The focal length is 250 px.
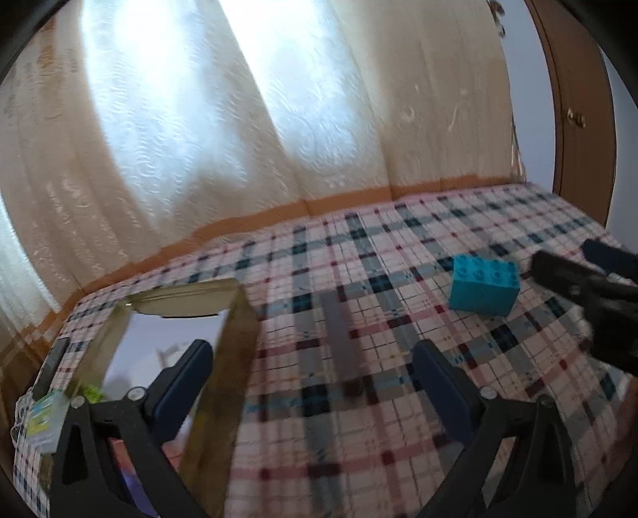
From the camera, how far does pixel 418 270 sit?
0.813 ft

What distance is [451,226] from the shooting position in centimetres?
30.1

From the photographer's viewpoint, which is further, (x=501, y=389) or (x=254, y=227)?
(x=254, y=227)

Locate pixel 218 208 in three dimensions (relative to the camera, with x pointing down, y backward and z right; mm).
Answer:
(-110, -391, -162)

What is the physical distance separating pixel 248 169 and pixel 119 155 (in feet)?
0.739

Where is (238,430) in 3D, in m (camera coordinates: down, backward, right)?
(0.119, -0.149, -0.055)

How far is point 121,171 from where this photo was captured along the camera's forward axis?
282mm

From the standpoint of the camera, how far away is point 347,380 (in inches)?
6.67

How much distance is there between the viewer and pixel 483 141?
1.064 ft

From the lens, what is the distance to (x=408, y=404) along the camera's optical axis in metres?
0.141

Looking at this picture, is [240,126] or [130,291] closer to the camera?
[240,126]

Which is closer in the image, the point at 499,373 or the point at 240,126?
the point at 499,373

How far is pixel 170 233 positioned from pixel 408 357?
1.360 feet

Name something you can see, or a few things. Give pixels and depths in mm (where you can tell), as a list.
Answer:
- dark phone (50,369)
- dark brown flat bar (339,343): 199 mm
- gold tray (235,359): 172 mm
- green-yellow label (42,418)

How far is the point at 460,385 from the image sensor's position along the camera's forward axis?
66 mm

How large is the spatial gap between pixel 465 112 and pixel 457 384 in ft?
1.445

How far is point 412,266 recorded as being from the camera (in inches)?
10.00

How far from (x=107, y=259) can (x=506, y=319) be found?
2.168 ft
